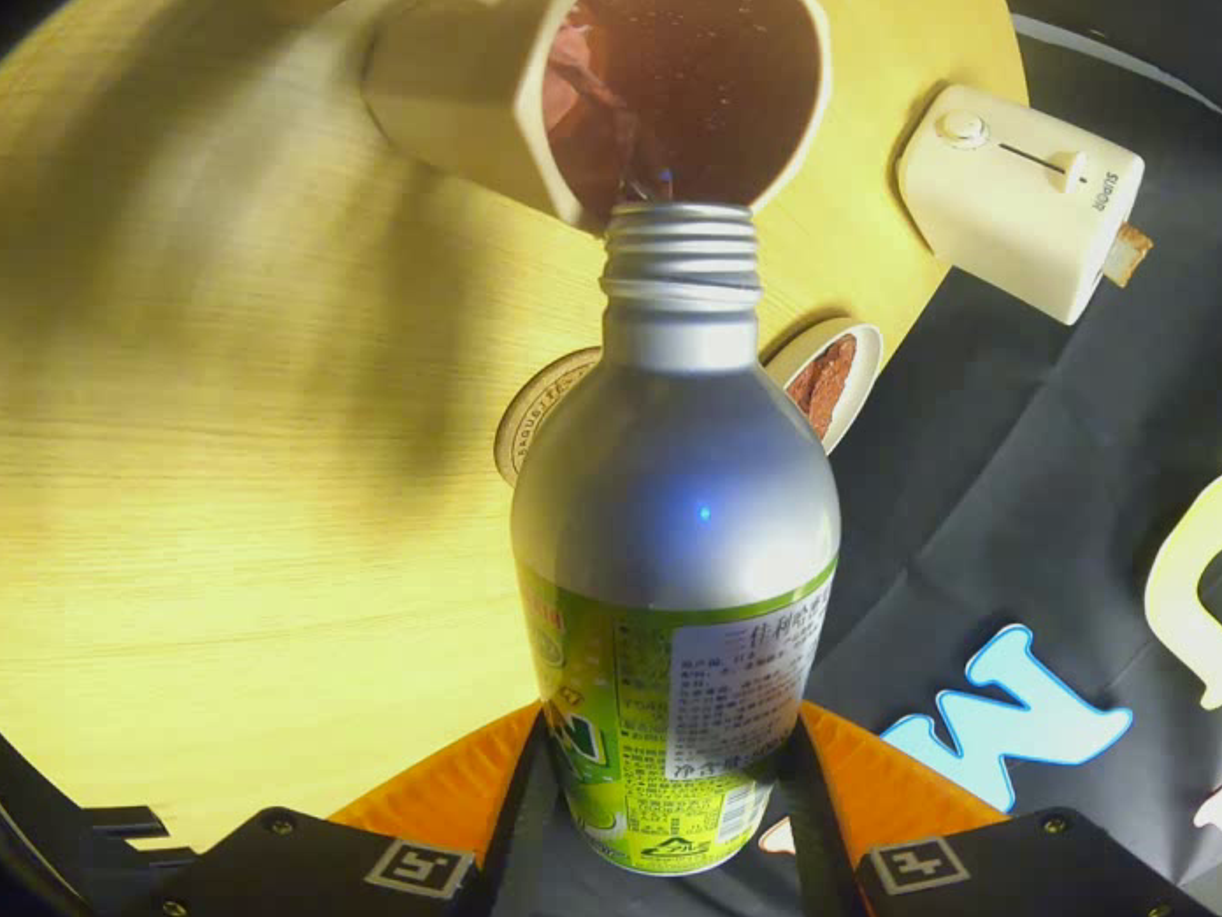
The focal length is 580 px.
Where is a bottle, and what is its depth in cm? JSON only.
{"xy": [675, 492], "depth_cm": 8.2}
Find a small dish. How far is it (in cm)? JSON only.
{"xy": [831, 331], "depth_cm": 41.1}
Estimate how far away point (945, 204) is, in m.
0.333
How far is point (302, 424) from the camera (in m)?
0.211
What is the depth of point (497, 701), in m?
0.492
